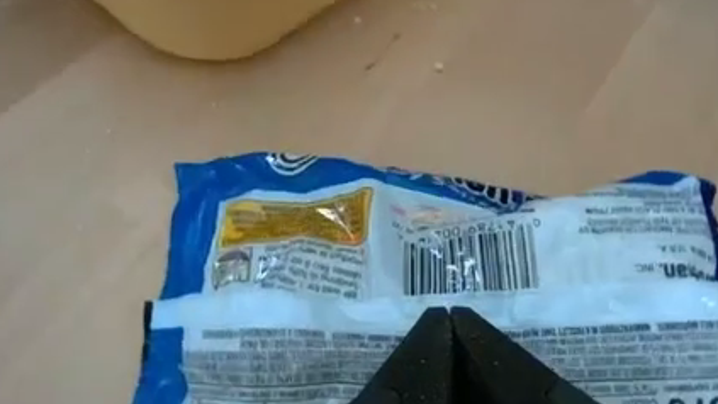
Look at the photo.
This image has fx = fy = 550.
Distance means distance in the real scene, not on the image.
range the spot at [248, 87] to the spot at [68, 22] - 67mm.
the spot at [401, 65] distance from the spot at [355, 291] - 95mm.
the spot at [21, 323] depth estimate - 143mm.
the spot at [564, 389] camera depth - 68mm.
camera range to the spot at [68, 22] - 194mm.
